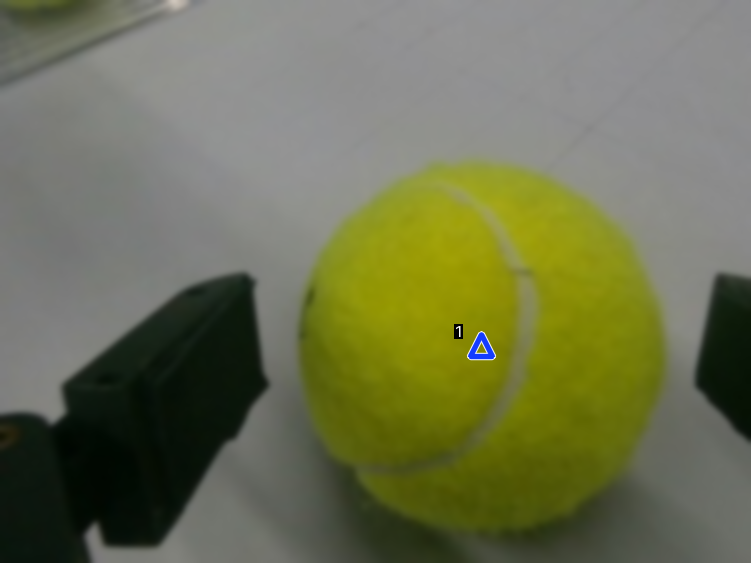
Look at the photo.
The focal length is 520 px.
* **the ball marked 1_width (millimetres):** 62
